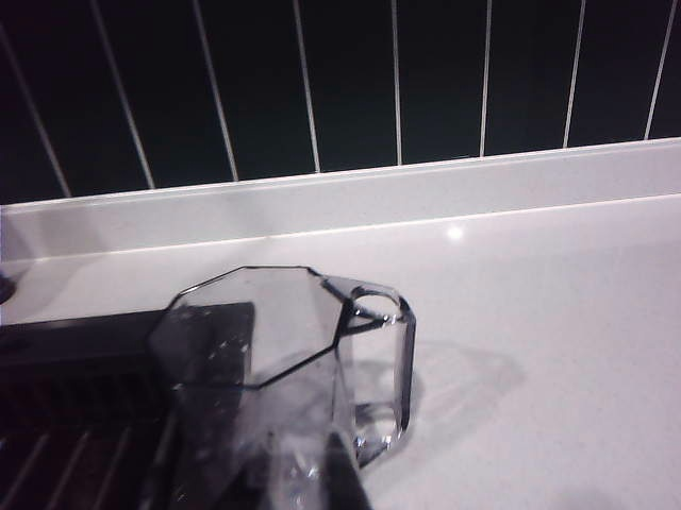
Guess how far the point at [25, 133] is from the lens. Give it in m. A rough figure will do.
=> 0.42 meters
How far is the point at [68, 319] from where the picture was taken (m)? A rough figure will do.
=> 0.37 meters
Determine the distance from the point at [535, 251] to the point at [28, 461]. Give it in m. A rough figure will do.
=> 0.42 meters
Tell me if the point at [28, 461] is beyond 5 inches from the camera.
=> yes
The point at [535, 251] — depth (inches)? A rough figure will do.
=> 16 inches
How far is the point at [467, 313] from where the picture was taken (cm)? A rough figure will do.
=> 35 centimeters
